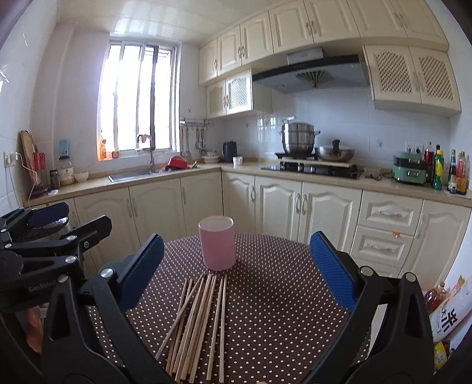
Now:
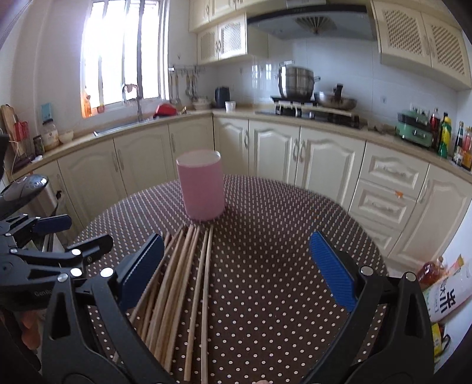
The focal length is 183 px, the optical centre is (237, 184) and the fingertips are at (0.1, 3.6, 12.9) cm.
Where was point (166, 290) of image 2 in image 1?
[193, 320]
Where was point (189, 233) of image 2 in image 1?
[208, 280]
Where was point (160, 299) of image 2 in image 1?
[189, 325]
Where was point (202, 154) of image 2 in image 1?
[218, 220]
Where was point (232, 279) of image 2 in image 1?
[242, 313]
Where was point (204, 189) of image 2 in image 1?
[220, 247]
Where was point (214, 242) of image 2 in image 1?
[228, 287]
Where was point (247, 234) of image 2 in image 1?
[253, 281]
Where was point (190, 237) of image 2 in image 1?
[209, 283]
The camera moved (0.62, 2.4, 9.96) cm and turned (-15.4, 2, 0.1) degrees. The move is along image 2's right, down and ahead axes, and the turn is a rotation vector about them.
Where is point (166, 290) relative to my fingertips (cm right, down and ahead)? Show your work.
Match in image 1: (193, 320)
Lens distortion: too large to triangulate
Depth by eye ≈ 18.7 cm
Right of the camera ≈ -8.8 cm
Down from the camera ≈ 13.2 cm
From the fingertips = (right, down, depth) - fingertips = (-8.8, 13.2, 18.7) - (0.1, 3.6, 12.9) = (-8.9, 9.6, 5.8) cm
Between the fingers? no
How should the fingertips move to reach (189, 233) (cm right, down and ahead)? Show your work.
Match in image 1: (208, 280)
Lens distortion: too large to triangulate
Depth by eye ≈ 29.6 cm
Right of the camera ≈ -8.2 cm
Down from the camera ≈ 8.4 cm
From the fingertips = (right, down, depth) - fingertips = (-8.2, 8.4, 29.6) - (0.1, 3.6, 12.9) = (-8.3, 4.8, 16.7) cm
Between the fingers? no
